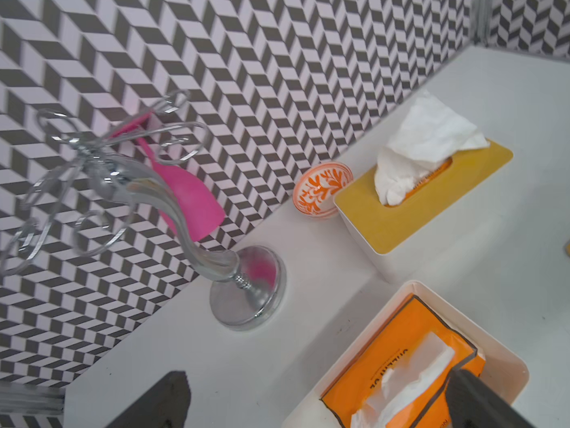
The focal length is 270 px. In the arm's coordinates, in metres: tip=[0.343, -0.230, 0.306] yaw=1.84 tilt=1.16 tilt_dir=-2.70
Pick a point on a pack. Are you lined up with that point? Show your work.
Pack: at (396, 362)
Where the gripper would land if lowered vertically: (391, 423)
Offset right in the picture ≈ 0.015 m
Offset up in the picture ≈ 0.049 m
Picture right, in the arm's axes = (cos(yaw), sin(yaw)) = (cos(1.84), sin(1.84)) = (-0.266, 0.964)
Picture up, in the arm's axes = (-sin(yaw), cos(yaw)) = (-0.964, -0.266)
Move = offset right × picture right + offset up × picture up = 0.015 × (-0.266, 0.964) + 0.049 × (-0.964, -0.266) = (-0.051, 0.001) m
New position = tip + move = (0.343, -0.230) + (-0.051, 0.001) = (0.292, -0.229) m
Length of the move = √((-0.051)² + 0.001²) = 0.051 m
Lined up (within 0.02 m)? 0.051 ≥ 0.02, so no
